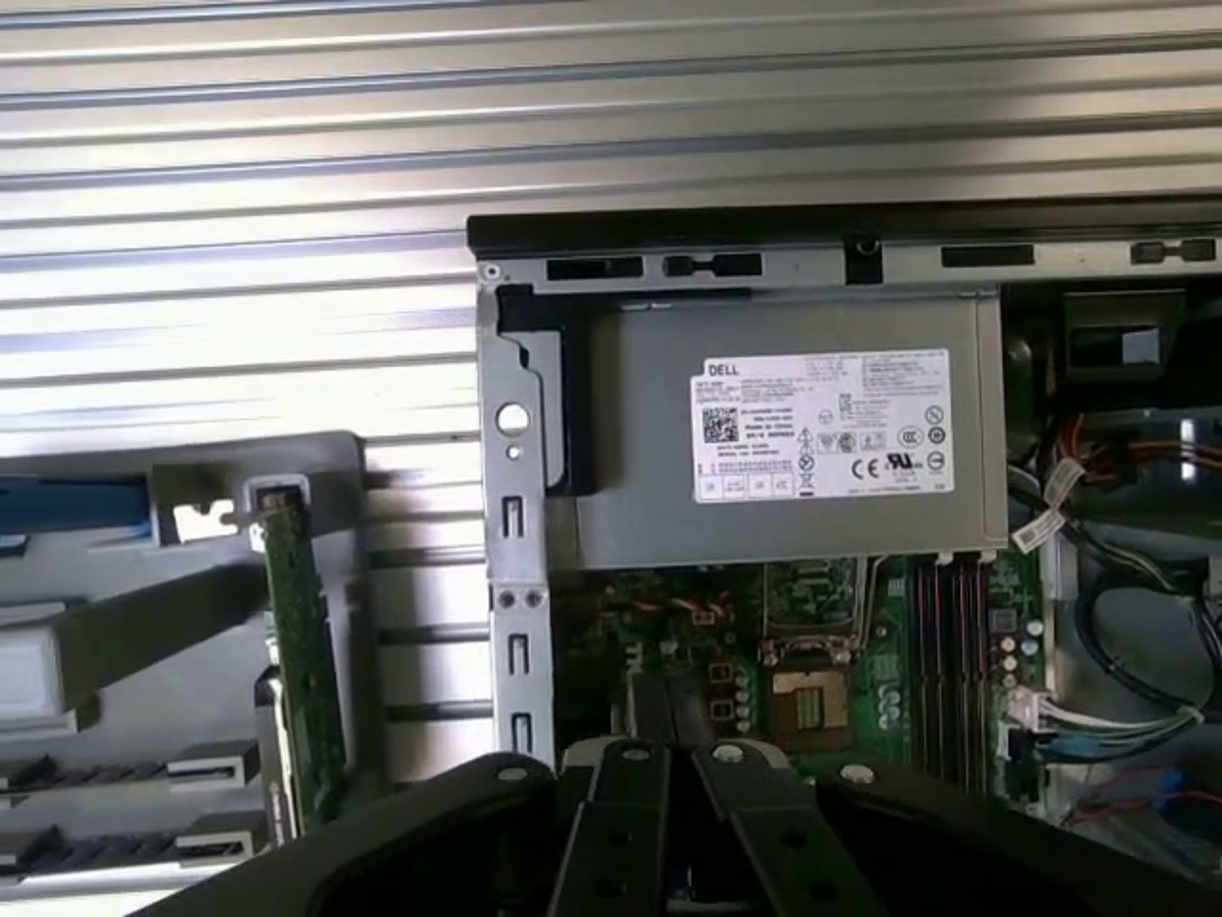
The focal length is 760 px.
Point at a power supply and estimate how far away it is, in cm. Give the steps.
Location: (802, 449)
Opposite edges: (590, 437), (1002, 417)
Size in the image = √((1002 − 590)² + (437 − 417)²) = 412 px
True size ≈ 12.2 cm
Depth = focal length × true size / size in the image = 760 × 12.2 / 412 = 22.5 cm
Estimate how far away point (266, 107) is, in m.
0.37
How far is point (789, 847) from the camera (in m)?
0.09
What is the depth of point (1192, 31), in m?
0.37
